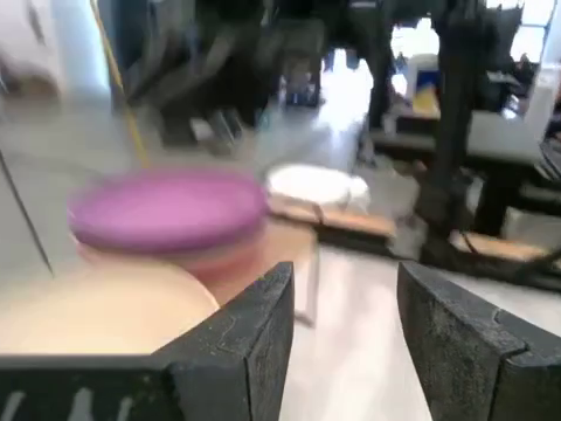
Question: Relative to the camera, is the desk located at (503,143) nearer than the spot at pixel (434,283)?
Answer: No

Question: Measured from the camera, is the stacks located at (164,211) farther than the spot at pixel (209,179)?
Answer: No

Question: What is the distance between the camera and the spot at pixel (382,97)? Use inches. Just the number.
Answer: 39.6

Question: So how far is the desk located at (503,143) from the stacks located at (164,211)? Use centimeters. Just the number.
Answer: 91.1

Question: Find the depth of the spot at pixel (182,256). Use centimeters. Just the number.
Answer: 32.8

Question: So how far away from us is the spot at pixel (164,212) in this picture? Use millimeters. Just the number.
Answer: 401

